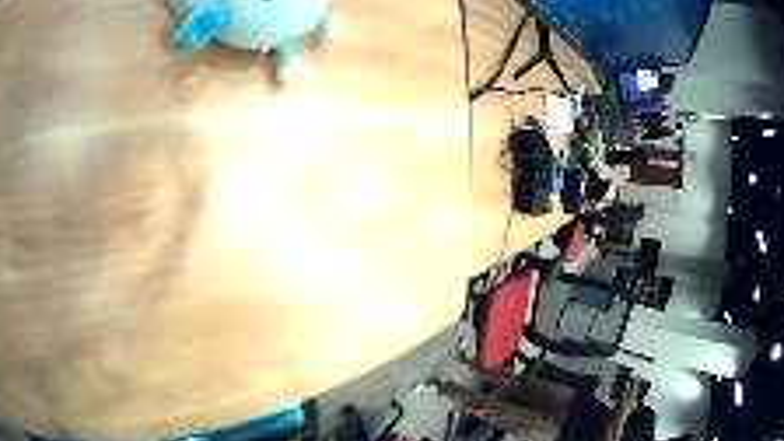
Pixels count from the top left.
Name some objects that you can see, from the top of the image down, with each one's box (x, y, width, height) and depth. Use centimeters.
- red office chair: [564, 220, 24, 42], 171.7 cm
- red office chair: [469, 252, 84, 119], 101.5 cm

